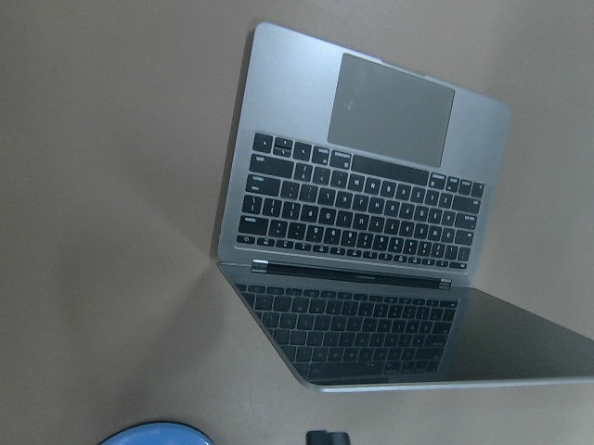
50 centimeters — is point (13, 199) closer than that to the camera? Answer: Yes
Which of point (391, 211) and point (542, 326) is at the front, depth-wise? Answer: point (542, 326)
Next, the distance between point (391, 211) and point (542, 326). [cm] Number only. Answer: 17.0
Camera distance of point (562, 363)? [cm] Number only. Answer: 28.7
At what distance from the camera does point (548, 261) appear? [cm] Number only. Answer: 55.5
